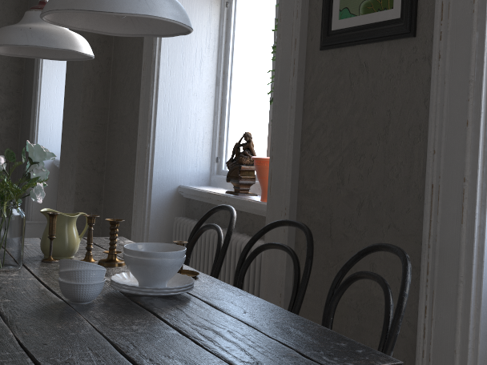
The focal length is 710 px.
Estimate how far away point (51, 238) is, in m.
2.43
